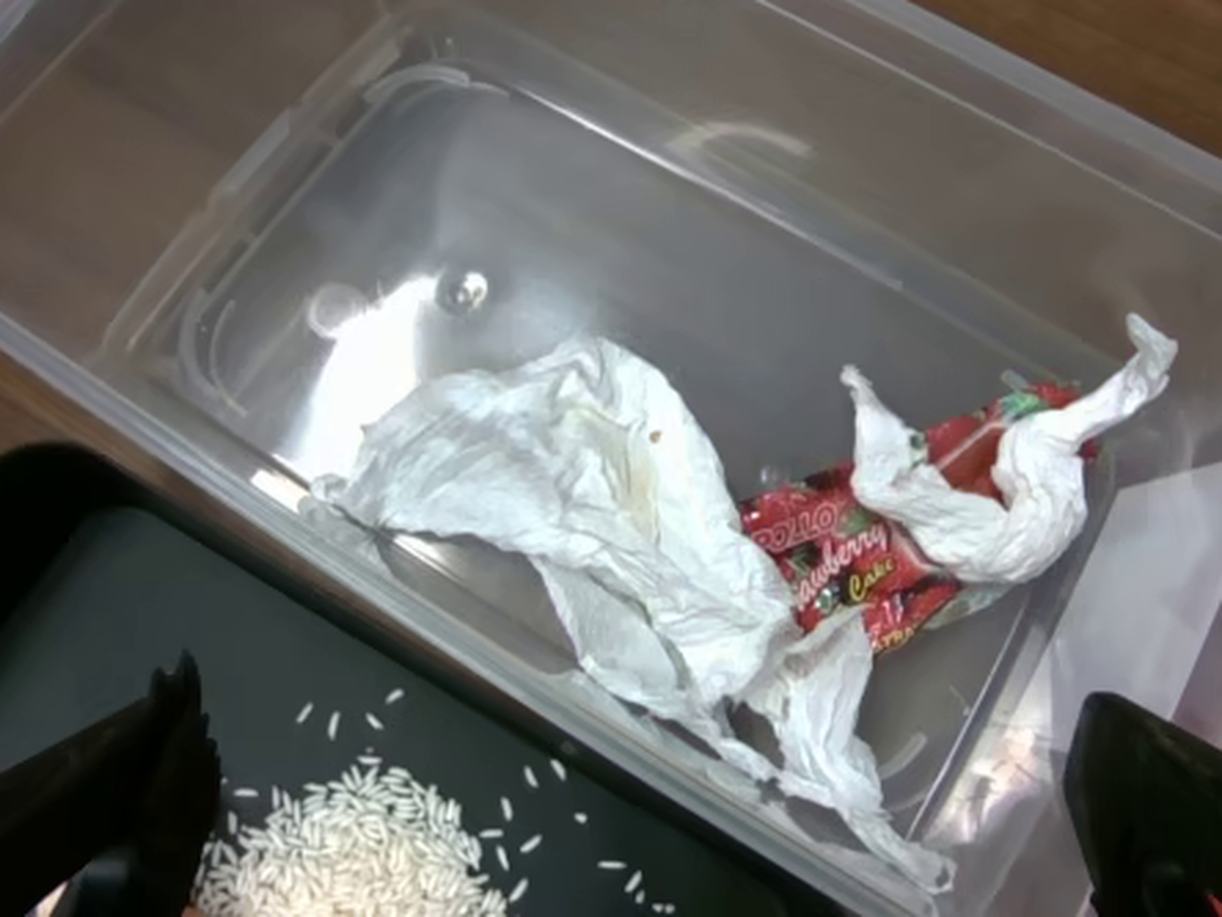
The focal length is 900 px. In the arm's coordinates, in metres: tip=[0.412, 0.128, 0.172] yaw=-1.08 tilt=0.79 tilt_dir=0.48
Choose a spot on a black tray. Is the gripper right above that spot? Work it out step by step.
Black tray: pixel (12, 618)
Going straight down, the gripper lands at: (630, 734)
Error right in the image ≈ -0.190 m
Error up in the image ≈ 0.031 m
Image right, in the arm's axes = (cos(yaw), sin(yaw)) = (cos(-1.08), sin(-1.08)) = (0.471, -0.882)
Image up, in the arm's axes = (-sin(yaw), cos(yaw)) = (0.882, 0.471)
Move = error right × image right + error up × image up = -0.190 × (0.471, -0.882) + 0.031 × (0.882, 0.471) = (-0.062, 0.182) m
New position = tip + move = (0.412, 0.128) + (-0.062, 0.182) = (0.350, 0.310) m
Distance to move = √((-0.062)² + 0.182²) = 0.192 m
Lined up (within 0.02 m)? 0.192 ≥ 0.02, so no
